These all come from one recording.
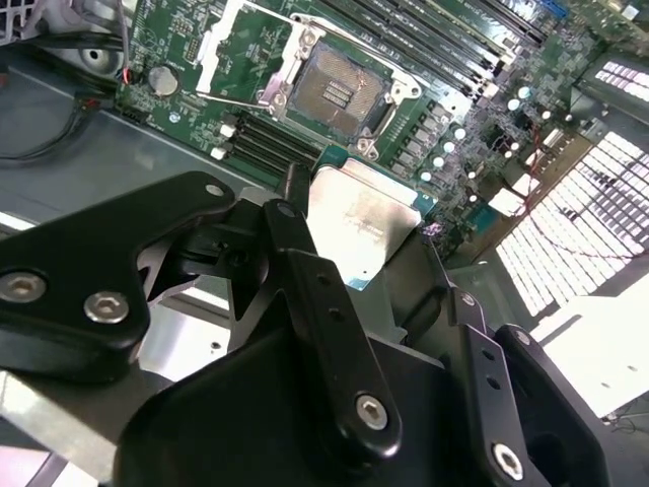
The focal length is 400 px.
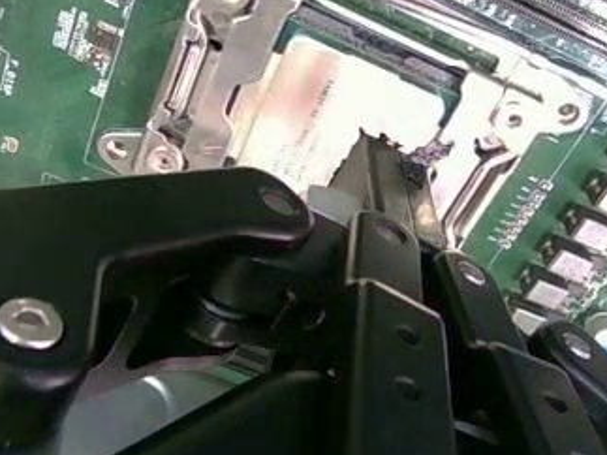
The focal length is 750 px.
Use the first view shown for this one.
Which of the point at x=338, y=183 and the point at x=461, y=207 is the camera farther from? point at x=461, y=207
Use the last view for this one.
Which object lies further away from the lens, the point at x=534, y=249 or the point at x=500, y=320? point at x=534, y=249
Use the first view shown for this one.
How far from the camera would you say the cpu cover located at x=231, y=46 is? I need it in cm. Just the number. 27
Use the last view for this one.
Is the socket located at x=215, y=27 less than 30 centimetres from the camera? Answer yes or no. Yes.
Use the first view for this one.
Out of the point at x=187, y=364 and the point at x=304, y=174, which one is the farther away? point at x=187, y=364
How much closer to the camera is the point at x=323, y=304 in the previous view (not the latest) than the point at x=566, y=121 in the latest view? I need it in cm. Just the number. 9
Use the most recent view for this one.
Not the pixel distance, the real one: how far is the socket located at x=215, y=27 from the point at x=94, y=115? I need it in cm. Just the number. 4
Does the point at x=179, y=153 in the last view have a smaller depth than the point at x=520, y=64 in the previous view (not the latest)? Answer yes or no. Yes.
